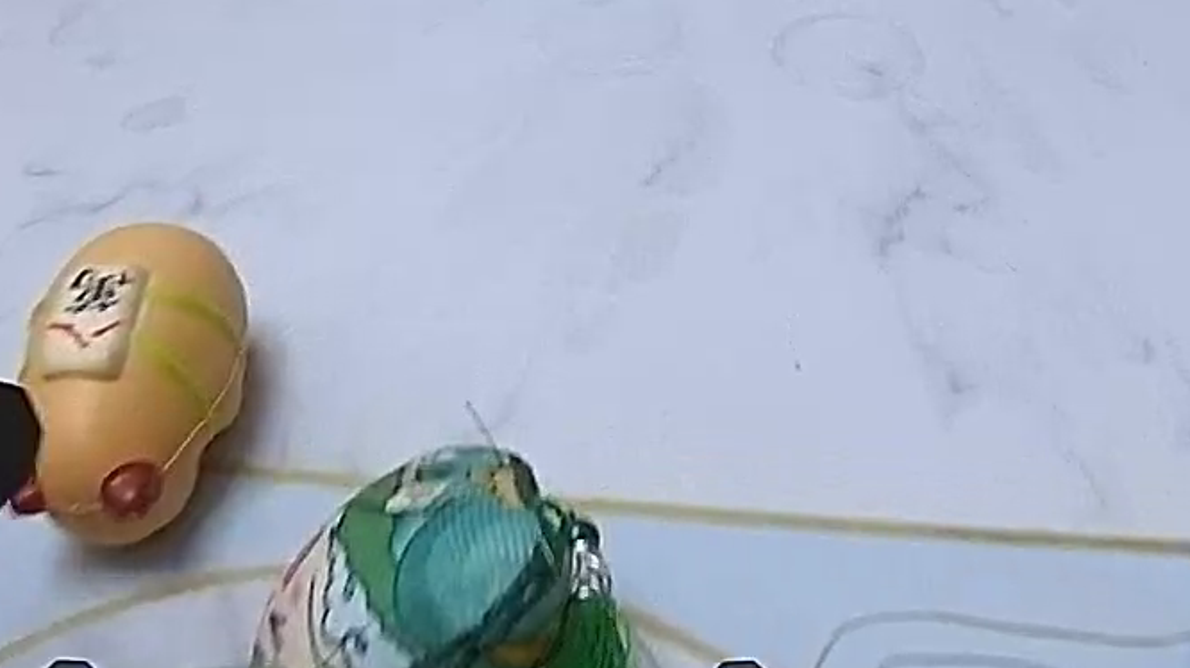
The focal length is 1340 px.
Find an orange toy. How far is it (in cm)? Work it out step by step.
Position in the image: (136, 342)
Edges: (21, 377), (242, 393)
Apparent size = sqrt((242 - 21)^2 + (393 - 377)^2) = 222 px
Physical size ≈ 4.7 cm
Depth = focal length * physical size / apparent size = 1340 * 4.7 / 222 = 28.4 cm
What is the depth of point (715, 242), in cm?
32.3
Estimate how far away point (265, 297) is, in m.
0.34
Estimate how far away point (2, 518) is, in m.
0.30
